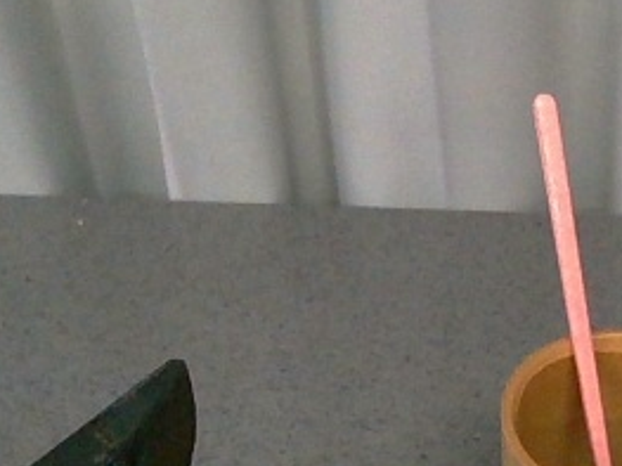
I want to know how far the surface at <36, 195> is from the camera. Depth: 73.2 cm.
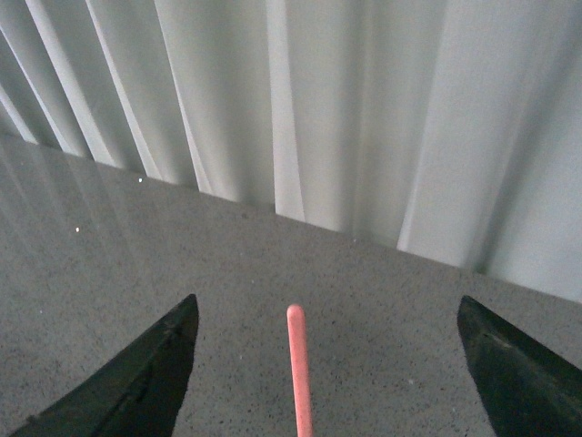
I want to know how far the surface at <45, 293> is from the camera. Depth: 47.0 cm.
